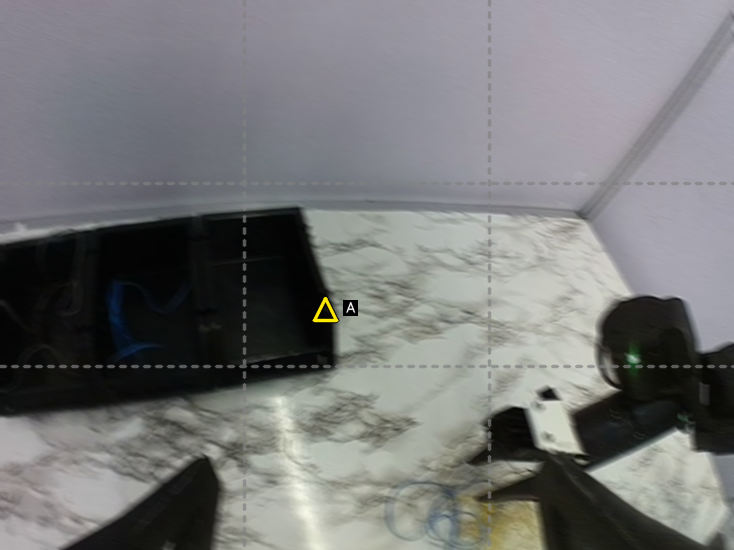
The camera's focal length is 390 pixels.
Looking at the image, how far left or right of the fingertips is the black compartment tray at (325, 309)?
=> 48mm to the left
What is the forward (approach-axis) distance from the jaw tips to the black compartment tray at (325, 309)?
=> 256mm
